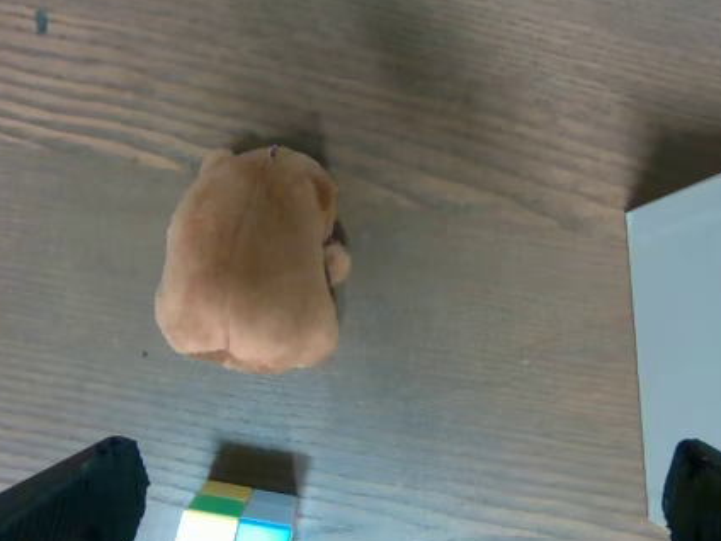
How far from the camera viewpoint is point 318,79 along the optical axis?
0.333 m

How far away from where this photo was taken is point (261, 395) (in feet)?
1.019

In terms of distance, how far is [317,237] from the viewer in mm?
253

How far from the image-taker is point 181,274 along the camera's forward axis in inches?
9.45

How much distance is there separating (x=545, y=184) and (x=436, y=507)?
0.202 metres

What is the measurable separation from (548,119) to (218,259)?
0.736ft

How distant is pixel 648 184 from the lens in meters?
0.339

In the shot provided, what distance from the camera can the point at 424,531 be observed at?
30.8 centimetres

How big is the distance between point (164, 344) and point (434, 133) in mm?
198

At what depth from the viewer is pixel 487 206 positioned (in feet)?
1.084

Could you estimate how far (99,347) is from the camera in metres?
0.308

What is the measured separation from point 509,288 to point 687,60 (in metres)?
0.199

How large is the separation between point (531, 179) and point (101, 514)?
30.1 centimetres

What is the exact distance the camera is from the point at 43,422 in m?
0.302

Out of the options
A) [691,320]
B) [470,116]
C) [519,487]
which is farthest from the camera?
[470,116]

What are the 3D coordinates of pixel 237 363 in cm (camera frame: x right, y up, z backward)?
(-5.6, -4.3, -25.9)

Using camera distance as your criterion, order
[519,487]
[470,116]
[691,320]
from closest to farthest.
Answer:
1. [691,320]
2. [519,487]
3. [470,116]

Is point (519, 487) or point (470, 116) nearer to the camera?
point (519, 487)

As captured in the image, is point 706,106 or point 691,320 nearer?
point 691,320

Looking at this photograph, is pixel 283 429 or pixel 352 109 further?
pixel 352 109

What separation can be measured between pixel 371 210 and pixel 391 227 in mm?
16

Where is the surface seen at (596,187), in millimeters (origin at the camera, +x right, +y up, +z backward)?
(148, 52, -336)

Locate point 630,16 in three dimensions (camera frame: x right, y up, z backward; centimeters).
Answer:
(17.8, 16.8, -35.1)
